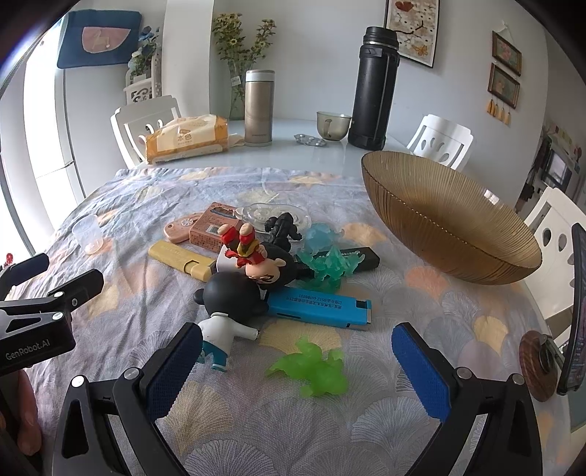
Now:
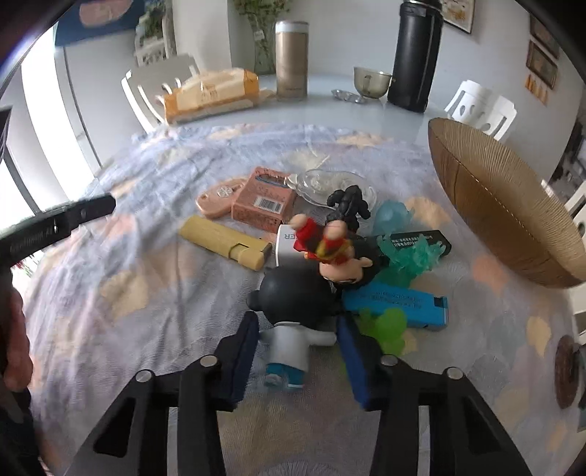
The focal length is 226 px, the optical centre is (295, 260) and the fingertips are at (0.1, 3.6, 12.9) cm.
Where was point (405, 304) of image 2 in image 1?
[326, 305]
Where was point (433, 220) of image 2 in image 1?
[367, 240]
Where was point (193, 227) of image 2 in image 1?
[159, 248]
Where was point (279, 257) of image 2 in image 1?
[219, 266]
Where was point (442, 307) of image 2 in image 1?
[365, 308]
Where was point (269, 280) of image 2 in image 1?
[209, 283]
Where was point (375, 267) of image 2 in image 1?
[293, 270]
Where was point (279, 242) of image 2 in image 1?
[220, 257]
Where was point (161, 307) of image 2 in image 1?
[128, 308]
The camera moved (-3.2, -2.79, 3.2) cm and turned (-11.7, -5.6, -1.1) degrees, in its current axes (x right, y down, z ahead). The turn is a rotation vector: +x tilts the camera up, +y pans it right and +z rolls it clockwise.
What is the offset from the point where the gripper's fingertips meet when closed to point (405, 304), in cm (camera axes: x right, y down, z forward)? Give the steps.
Match in image 1: (326, 305)
Lens distortion: too large to triangulate
Depth ≈ 12.9 cm
Right of the camera ≈ 7.0 cm
Down from the camera ≈ 2.8 cm
Offset = (right, down, depth) - fingertips = (7.0, 2.8, 12.9) - (0.1, 3.6, 12.9) = (6.9, -0.8, 0.0) cm
Between the fingers? no
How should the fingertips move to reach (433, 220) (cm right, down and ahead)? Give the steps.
Match in image 1: (367, 240)
Lens distortion: too large to triangulate
Depth ≈ 18.9 cm
Right of the camera ≈ 13.5 cm
Down from the camera ≈ -3.9 cm
Offset = (right, down, depth) - fingertips = (13.5, -3.9, 18.9) - (0.1, 3.6, 12.9) = (13.4, -7.5, 6.0) cm
Between the fingers? no
